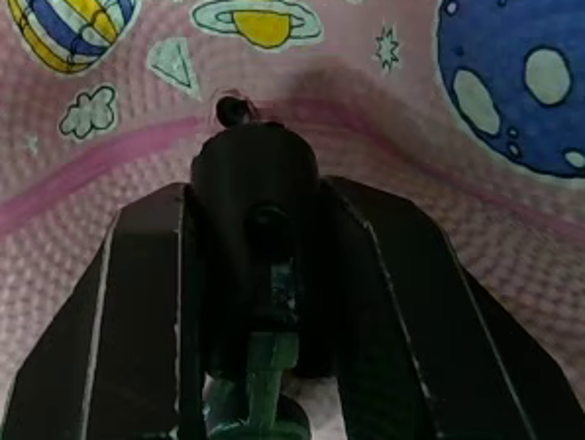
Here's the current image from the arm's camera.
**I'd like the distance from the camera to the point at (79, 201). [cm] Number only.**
10.2

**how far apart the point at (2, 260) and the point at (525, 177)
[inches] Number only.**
2.6

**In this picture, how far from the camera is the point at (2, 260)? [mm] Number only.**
98

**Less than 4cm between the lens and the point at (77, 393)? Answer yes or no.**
no

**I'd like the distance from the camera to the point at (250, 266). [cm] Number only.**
8.6

